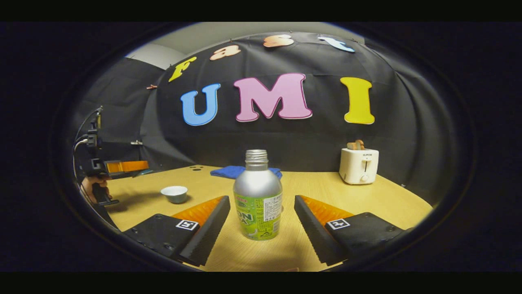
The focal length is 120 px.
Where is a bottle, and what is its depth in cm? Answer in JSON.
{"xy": [258, 188], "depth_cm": 15.6}
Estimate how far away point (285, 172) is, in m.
0.611
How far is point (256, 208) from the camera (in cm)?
15.6
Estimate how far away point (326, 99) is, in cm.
44.7
